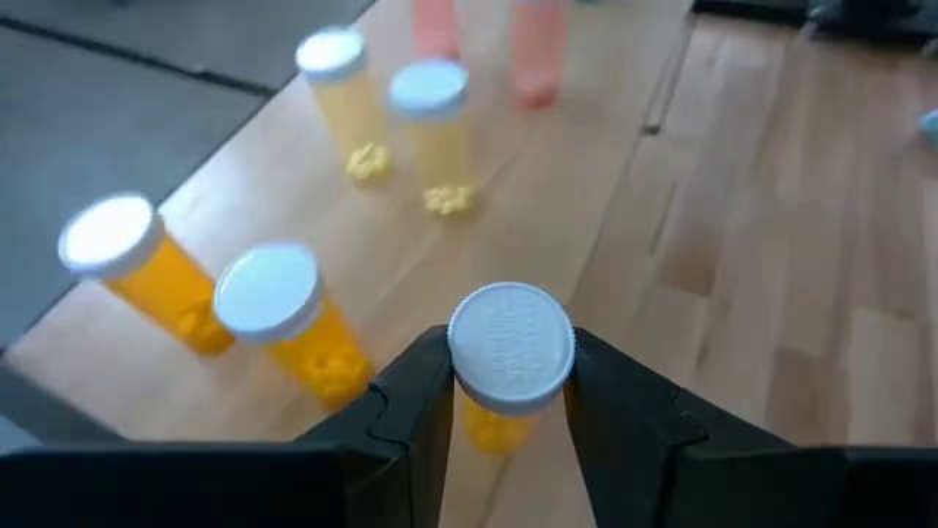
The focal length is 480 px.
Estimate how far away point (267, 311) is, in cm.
11.4
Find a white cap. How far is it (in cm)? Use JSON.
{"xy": [509, 345], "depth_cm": 9.3}
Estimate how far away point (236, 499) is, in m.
0.035
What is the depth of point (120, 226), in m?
0.135
